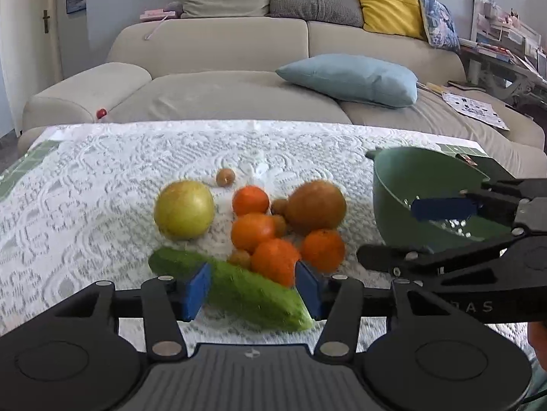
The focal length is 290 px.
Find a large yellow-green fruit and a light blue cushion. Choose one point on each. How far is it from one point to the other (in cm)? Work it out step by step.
Large yellow-green fruit: pixel (185, 205), depth ≈ 28.4 cm
Light blue cushion: pixel (344, 77), depth ≈ 78.4 cm
Gap across the image ≈ 51.1 cm
Depth gap = 78.4 - 28.4 = 50.0 cm
Total distance = √(gap across the image² + depth gap²) = √(51.1² + 50.0²) = 71.5 cm
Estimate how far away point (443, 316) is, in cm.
6.2
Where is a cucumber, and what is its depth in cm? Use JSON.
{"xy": [238, 292], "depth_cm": 21.8}
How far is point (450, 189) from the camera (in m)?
0.34
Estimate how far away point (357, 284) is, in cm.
10.4
